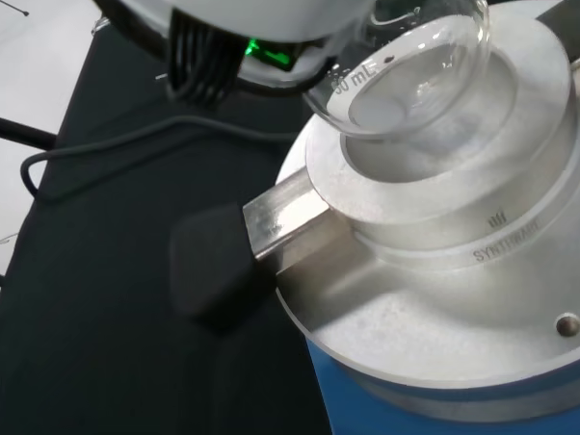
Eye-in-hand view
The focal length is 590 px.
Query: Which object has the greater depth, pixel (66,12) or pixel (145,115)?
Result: Pixel (66,12).
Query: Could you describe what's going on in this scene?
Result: A clear glass vessel with volume markings is positioned at the opening of a round silver metal block, which has a handle with a black grip and sits on a blue base. Part of a white device with a small green glow looms at the top. The setup rests on a black surface, with a dark cable running across it.
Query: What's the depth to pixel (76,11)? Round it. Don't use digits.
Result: Three hundred nine centimetres.
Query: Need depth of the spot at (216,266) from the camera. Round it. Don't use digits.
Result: Nineteen centimetres.
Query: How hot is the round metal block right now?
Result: Can't tell from the photo.
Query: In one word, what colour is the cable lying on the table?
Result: Black
